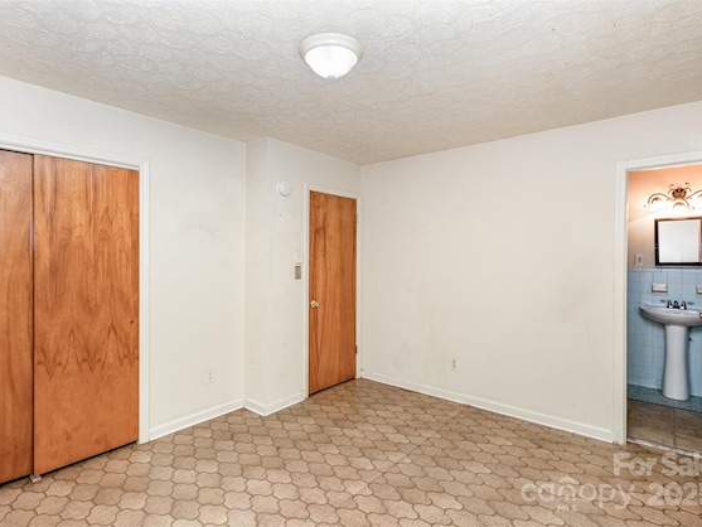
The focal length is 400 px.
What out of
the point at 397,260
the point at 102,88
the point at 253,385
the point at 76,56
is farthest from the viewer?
the point at 397,260

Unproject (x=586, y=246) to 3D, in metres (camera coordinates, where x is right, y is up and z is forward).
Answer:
(1.83, 0.13, 3.13)

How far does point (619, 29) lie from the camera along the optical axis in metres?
1.85

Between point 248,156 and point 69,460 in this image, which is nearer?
point 69,460

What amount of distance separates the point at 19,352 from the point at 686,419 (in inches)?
198

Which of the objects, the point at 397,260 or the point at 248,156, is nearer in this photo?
the point at 248,156

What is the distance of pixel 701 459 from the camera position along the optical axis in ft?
9.01

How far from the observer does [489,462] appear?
2705mm

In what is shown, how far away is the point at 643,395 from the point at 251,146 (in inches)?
176

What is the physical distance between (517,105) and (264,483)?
2.95 metres

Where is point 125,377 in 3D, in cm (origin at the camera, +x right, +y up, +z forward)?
(-163, -82, 281)

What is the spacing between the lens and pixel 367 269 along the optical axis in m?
4.46

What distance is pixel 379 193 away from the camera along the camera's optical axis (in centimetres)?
434

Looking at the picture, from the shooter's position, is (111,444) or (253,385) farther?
(253,385)

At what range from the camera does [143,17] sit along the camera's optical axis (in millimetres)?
1687

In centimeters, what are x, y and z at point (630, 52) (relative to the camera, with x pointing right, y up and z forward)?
(142, 107, 205)

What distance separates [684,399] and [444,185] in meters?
3.02

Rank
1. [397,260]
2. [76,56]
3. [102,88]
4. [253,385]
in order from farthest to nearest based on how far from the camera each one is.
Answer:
1. [397,260]
2. [253,385]
3. [102,88]
4. [76,56]

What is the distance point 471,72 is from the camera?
7.34 ft

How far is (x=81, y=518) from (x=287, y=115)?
274 cm

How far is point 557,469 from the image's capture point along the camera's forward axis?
262 centimetres

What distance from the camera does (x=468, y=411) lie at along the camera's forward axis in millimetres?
3556

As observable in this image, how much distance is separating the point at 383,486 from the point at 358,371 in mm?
2081
